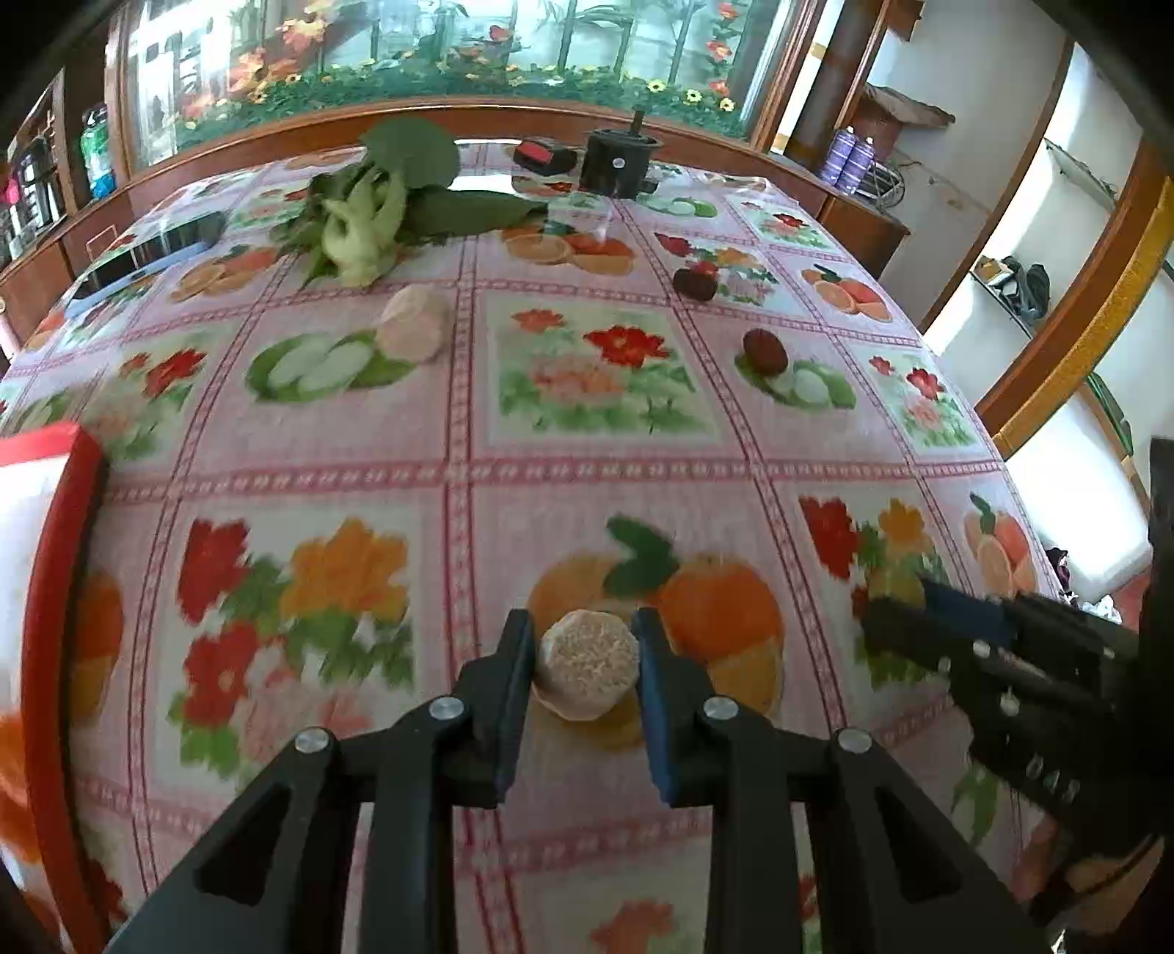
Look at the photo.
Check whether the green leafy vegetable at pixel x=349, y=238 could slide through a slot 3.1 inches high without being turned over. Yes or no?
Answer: Yes
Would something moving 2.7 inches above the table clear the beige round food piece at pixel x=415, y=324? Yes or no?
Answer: Yes
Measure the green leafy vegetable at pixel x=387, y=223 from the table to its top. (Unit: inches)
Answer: About 1.5 inches
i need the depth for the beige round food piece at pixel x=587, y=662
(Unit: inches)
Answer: About 4.0 inches
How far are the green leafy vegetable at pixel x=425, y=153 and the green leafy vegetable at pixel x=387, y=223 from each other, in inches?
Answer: About 4.5 inches
